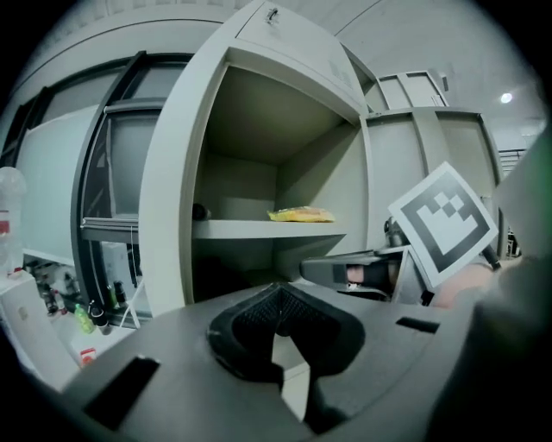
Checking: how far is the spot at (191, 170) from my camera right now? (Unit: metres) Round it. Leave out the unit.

0.09

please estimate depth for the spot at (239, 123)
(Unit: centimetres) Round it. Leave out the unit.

27

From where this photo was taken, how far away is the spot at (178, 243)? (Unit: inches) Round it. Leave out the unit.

3

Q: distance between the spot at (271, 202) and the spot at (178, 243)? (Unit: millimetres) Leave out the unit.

494

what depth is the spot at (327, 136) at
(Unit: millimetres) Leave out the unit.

291

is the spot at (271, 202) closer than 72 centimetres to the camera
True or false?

True.

